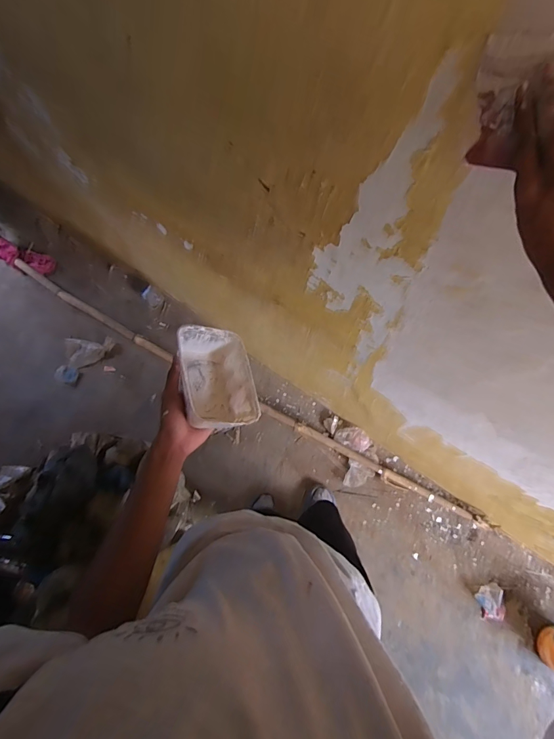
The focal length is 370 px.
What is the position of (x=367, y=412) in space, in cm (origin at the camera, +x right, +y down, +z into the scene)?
(32.4, 15.3, 133.3)

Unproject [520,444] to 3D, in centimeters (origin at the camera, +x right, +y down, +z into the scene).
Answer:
(58.6, 18.1, 89.8)

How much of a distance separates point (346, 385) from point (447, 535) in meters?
0.775

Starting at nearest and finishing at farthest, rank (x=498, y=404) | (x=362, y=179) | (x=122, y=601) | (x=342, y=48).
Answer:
1. (x=342, y=48)
2. (x=122, y=601)
3. (x=362, y=179)
4. (x=498, y=404)

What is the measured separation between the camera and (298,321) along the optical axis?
1080 millimetres

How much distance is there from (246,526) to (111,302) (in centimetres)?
145.8

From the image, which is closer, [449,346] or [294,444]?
[449,346]

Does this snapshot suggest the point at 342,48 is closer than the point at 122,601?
Yes

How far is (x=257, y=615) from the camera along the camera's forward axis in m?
0.355

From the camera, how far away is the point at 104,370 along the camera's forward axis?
1.618 metres

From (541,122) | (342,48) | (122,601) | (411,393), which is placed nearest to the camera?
(541,122)

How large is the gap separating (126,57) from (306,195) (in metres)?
0.381

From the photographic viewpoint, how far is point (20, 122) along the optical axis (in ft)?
3.675

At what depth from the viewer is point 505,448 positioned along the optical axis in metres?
0.956

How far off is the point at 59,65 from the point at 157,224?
15.74 inches

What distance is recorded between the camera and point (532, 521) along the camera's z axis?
4.056 feet

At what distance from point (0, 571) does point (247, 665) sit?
1548 mm

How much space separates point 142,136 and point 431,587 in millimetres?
1711

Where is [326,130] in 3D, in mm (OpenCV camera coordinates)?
(68, -328, 514)

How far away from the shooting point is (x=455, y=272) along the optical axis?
58.6 centimetres

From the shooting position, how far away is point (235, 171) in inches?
27.87

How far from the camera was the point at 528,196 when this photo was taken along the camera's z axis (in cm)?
33.8

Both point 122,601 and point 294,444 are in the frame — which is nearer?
point 122,601
